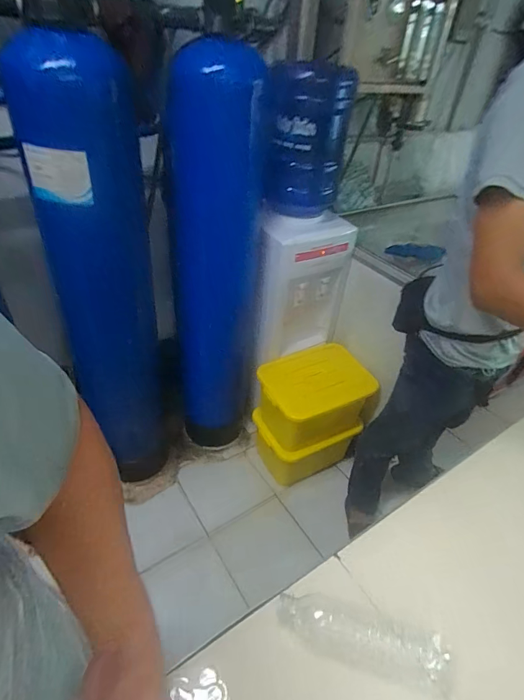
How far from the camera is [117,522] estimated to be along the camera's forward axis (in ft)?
1.269

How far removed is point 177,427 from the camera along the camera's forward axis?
176.5 cm

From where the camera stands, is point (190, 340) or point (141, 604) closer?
point (141, 604)

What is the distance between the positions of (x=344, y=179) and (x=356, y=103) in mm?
308

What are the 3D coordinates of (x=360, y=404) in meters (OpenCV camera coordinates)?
(0.377, 0.208, 1.511)

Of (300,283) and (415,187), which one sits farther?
(415,187)

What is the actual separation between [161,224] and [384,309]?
90.9 cm

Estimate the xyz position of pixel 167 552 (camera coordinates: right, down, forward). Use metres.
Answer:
(-0.352, 0.756, 1.474)

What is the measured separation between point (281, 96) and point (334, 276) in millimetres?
602

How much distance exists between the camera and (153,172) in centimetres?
135.7

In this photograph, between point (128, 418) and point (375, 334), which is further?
point (128, 418)

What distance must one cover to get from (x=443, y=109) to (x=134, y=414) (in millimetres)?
2222

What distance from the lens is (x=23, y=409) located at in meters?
0.270

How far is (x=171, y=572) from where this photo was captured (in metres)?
1.415

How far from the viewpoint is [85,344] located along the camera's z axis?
1.571 meters

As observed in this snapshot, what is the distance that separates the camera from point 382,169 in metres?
2.073

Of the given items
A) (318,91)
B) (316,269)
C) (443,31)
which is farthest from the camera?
(443,31)

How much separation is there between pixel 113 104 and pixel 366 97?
1.095 metres

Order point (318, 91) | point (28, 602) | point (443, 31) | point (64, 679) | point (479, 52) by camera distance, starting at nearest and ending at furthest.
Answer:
point (28, 602) → point (64, 679) → point (318, 91) → point (443, 31) → point (479, 52)

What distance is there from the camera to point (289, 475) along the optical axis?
1.726 metres

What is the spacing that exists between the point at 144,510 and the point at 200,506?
0.223m

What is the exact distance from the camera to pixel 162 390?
1.750 meters

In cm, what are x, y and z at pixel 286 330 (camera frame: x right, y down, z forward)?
(9.0, -7.2, 145.3)
